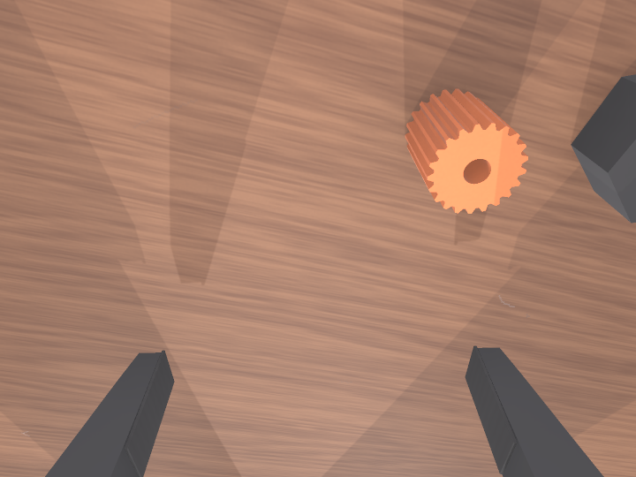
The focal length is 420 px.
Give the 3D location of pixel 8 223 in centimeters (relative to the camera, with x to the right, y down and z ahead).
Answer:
(-8.9, -0.4, 12.1)

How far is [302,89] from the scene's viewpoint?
4.02 inches

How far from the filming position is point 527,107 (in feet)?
0.349

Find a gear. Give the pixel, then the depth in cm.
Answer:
[462,143], 8.6 cm

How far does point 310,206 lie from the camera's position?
0.121 meters

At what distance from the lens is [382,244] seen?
13.0cm

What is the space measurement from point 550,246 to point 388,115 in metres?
0.070

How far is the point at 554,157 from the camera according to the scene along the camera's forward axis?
0.115 metres

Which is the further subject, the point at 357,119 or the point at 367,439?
the point at 367,439

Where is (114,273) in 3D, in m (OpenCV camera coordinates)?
(-0.064, 0.011, 0.133)

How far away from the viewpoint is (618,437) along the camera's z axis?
20.0cm

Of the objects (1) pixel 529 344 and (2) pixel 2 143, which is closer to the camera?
(2) pixel 2 143

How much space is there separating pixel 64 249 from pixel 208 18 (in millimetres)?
82

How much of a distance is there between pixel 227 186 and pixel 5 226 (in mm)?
66

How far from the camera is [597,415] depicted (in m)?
0.188

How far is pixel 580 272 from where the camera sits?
0.139 m

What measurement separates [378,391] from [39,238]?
0.438 feet

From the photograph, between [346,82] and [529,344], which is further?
[529,344]
